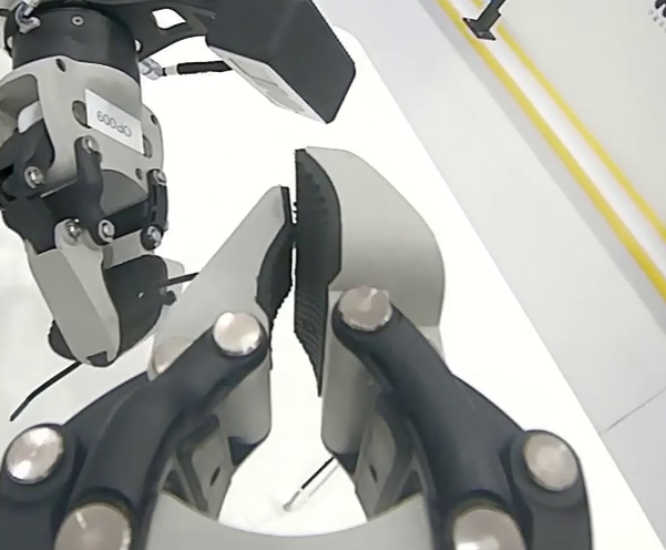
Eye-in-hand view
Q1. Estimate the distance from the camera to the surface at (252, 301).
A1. Approx. 95 mm

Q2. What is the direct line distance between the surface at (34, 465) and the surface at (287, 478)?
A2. Approx. 350 mm

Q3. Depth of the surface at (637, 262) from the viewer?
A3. Approx. 1481 mm

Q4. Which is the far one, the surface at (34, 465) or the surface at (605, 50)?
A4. The surface at (605, 50)

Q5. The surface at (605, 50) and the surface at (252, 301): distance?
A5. Approx. 1646 mm

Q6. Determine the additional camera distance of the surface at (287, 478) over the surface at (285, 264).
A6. Approx. 292 mm

